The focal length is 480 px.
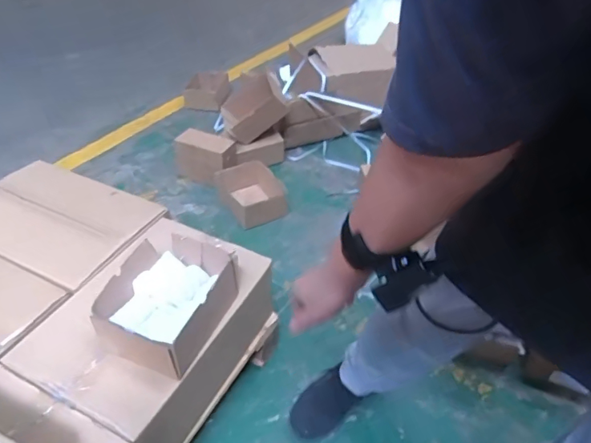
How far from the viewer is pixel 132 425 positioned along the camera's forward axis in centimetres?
67.4

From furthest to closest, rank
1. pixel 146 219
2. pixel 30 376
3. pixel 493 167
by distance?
1. pixel 146 219
2. pixel 30 376
3. pixel 493 167

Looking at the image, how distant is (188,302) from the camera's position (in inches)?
32.01

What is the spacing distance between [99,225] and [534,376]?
98.9 centimetres

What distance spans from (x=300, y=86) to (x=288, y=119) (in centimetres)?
13.0

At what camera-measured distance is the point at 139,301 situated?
0.80m

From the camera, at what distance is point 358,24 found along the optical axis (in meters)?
2.09

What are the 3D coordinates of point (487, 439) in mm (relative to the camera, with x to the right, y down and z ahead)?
(385, 437, 982)

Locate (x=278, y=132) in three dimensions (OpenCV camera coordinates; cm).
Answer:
(-5.5, -29.0, 156.7)

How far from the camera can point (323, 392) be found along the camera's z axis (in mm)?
1011

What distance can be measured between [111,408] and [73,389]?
0.07 m

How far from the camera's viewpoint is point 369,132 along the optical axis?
176.3 centimetres

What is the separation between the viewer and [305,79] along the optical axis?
63.16 inches

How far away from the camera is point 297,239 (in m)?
1.35

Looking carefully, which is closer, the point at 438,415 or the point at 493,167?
the point at 493,167

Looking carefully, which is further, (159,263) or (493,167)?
(159,263)

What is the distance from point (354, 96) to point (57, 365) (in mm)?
1257

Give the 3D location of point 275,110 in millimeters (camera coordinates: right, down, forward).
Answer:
(-64, -353, 1523)

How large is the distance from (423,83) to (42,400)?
2.294ft

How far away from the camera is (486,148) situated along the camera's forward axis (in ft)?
1.06

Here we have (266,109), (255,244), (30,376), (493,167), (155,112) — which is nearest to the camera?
(493,167)

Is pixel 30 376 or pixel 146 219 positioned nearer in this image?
pixel 30 376

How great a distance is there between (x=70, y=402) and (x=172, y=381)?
14.5cm
